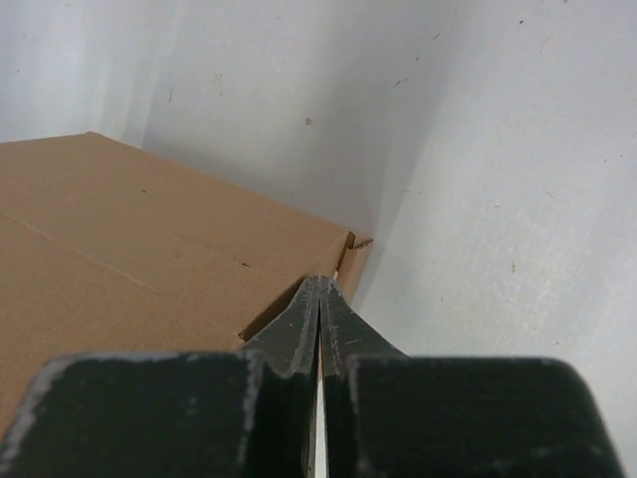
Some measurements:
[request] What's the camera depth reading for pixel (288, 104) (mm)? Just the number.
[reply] 245
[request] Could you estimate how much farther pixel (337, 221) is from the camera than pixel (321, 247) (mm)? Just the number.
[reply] 61
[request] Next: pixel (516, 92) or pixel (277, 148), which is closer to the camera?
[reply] pixel (516, 92)
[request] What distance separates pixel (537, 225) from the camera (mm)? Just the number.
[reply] 206
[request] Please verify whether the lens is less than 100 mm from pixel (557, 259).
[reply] No.
